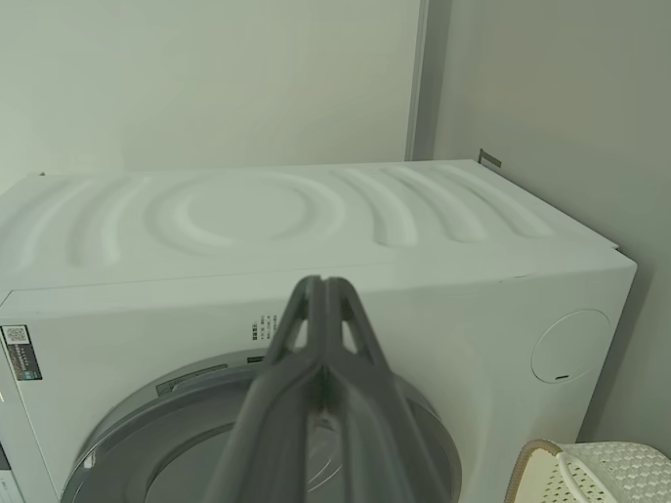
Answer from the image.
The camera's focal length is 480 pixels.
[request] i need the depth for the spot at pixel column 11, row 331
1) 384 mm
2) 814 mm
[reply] 1)
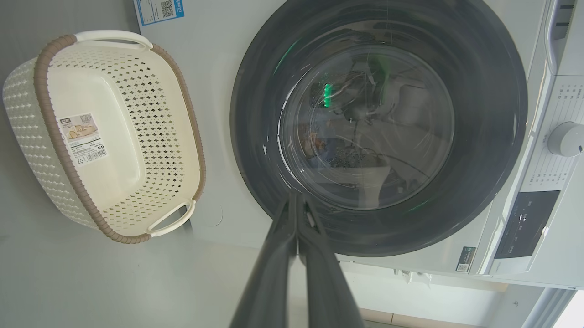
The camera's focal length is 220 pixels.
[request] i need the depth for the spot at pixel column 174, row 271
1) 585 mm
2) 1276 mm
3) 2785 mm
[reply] 1)
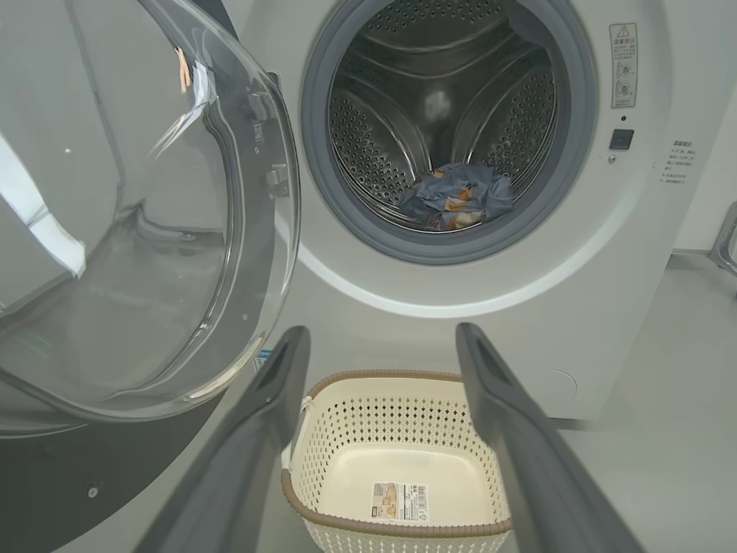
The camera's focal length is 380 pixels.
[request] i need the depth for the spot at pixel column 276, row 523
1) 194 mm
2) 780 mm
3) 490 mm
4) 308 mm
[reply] 3)
